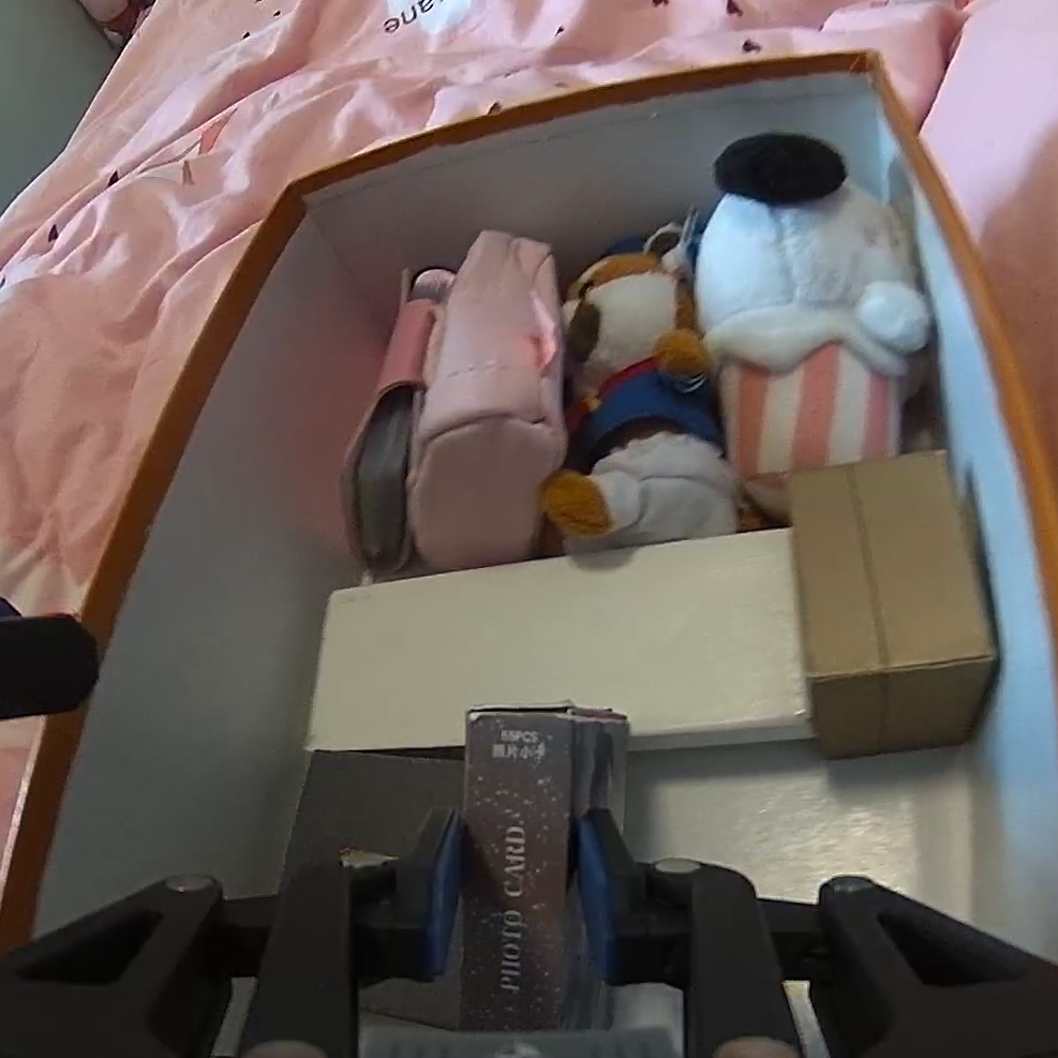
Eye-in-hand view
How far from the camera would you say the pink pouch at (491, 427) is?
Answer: 0.21 meters
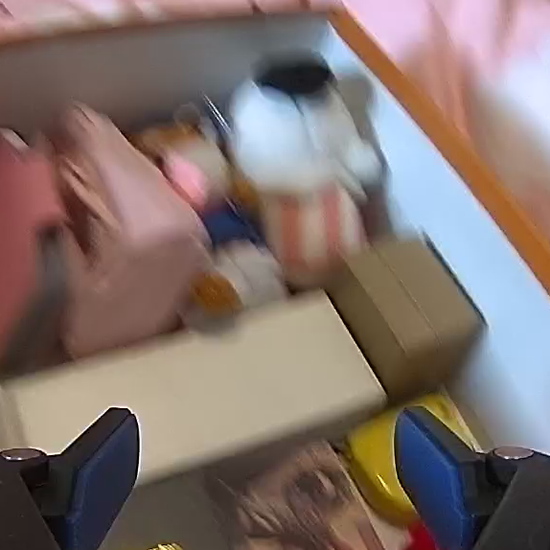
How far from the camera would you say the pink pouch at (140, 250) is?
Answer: 0.28 meters
